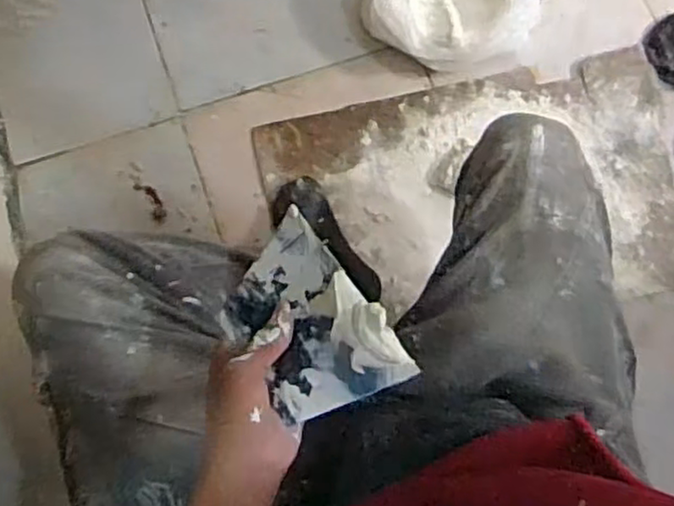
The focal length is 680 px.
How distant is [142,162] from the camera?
1.057 meters

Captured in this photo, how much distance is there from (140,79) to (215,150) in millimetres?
170

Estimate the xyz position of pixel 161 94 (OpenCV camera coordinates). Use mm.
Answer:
(-282, -255, 1068)

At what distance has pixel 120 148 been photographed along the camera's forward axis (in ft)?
3.483

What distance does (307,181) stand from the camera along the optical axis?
1016 millimetres

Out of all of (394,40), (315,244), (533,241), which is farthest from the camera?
(394,40)

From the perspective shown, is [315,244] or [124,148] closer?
[315,244]

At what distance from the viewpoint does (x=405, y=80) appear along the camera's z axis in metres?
1.095

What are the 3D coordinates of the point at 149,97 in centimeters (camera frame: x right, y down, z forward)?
(-30.1, -25.0, 106.7)

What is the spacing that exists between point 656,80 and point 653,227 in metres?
0.247

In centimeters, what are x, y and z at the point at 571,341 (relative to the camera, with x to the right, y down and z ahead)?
(20.0, 7.5, 58.4)

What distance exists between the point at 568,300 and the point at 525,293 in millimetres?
36

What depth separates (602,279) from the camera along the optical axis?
23.77 inches

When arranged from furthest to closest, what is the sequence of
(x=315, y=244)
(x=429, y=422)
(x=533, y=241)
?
(x=533, y=241) > (x=429, y=422) > (x=315, y=244)

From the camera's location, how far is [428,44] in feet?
3.306

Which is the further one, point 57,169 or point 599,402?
point 57,169

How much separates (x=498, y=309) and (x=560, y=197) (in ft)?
0.387

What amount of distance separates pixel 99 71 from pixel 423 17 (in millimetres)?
525

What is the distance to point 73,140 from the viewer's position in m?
1.055

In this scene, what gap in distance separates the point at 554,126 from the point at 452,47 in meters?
0.439

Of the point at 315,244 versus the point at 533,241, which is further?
the point at 533,241

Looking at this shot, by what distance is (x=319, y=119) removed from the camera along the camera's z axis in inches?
41.88

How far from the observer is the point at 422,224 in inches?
40.62
